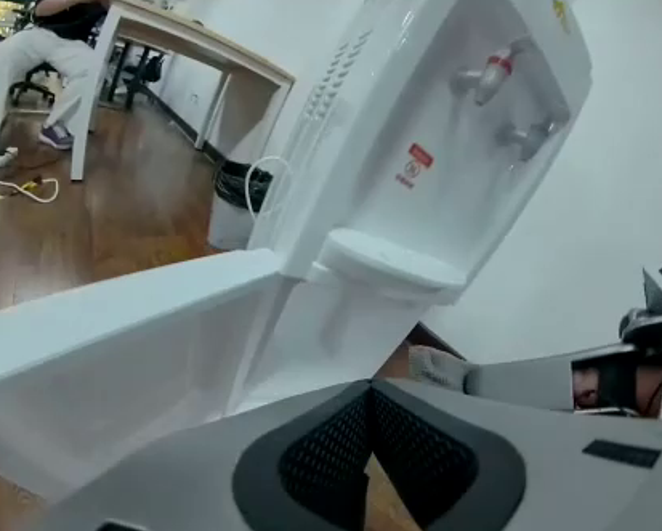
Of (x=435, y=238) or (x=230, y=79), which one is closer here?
(x=435, y=238)

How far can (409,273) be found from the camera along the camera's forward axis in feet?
0.829

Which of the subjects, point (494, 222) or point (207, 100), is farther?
point (207, 100)

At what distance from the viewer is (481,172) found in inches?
9.68

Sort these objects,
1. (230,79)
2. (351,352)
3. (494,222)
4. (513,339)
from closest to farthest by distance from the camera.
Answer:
(494,222)
(351,352)
(513,339)
(230,79)

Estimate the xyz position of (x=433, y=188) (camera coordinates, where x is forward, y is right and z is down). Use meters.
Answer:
(0.254, 0.117, -0.090)

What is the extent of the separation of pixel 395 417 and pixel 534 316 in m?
0.872

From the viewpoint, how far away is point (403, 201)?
10.13 inches

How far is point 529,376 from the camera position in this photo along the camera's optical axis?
3.93 inches

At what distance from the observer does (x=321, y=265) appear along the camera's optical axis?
0.808 ft

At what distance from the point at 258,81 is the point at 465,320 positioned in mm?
1823

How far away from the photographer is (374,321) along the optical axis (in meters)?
0.403

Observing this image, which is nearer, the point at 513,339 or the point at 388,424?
the point at 388,424

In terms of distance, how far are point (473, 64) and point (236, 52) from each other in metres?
1.199

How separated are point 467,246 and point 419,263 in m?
0.096

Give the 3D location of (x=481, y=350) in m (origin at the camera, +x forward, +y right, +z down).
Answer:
(0.762, 0.549, 0.326)

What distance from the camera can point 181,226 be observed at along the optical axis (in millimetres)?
906

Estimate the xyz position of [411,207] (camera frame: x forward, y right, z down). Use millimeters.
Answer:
(265, 92, -68)

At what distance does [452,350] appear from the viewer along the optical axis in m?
0.830

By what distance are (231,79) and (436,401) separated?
7.577ft

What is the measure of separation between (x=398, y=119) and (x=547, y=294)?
0.805m

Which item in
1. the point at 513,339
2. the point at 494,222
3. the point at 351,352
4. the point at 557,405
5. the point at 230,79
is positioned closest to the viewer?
the point at 557,405

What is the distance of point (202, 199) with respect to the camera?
1.169 meters
